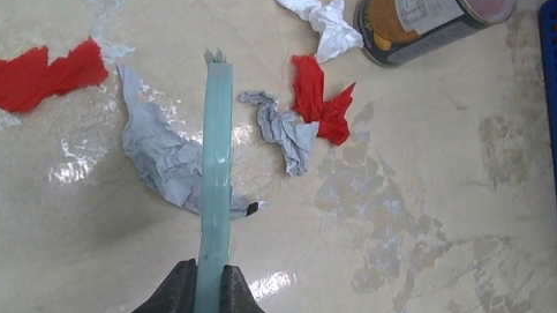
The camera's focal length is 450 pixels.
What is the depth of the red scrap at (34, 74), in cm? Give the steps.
Physical size ≈ 3.4 cm
Edges: (28, 51), (41, 100)
Apparent size = √((41 − 28)² + (100 − 51)²) = 51 px
Distance from the camera = focal length × physical size / apparent size = 450 × 3.4 / 51 = 30.0 cm
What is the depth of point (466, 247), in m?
0.463
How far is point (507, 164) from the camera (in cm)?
49.9
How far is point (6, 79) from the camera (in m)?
0.288
